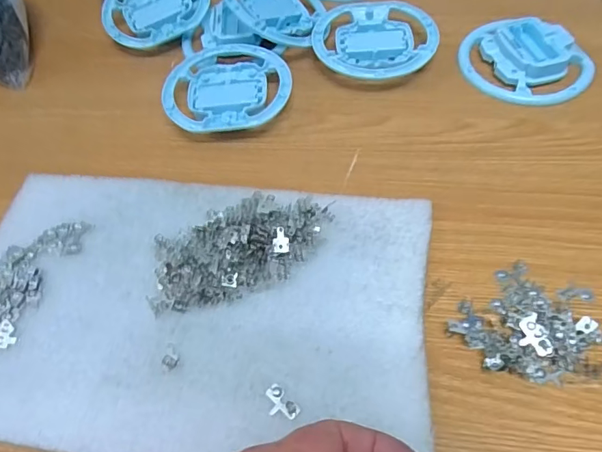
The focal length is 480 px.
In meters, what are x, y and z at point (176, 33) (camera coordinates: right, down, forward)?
(-0.120, -0.185, 0.453)

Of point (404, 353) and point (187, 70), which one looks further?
point (187, 70)

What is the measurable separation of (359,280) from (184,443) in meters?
0.139

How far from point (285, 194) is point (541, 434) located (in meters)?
0.205

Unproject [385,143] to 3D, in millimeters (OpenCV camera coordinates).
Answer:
(66, -64, 381)

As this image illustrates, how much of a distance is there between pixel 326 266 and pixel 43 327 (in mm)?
186

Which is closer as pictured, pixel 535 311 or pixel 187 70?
pixel 535 311

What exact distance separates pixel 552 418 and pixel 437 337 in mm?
70

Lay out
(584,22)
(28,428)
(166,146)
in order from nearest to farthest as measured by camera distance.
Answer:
(28,428), (166,146), (584,22)

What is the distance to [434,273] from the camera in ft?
1.026

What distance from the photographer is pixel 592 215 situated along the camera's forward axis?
0.334m

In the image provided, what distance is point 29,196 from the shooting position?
352 mm

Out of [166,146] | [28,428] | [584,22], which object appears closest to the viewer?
[28,428]

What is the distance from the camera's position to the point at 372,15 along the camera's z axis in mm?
448

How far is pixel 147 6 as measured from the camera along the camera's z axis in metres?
0.470

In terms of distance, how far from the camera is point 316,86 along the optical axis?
16.55 inches

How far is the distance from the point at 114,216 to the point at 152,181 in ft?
0.127

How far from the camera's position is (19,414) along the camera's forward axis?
10.62 inches

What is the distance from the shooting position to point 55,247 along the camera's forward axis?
32.8cm

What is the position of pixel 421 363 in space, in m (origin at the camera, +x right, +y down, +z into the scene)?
(0.068, 0.077, 0.275)

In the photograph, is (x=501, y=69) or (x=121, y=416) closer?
(x=121, y=416)

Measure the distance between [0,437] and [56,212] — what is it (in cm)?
15.4

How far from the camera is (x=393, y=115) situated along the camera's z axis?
0.397m
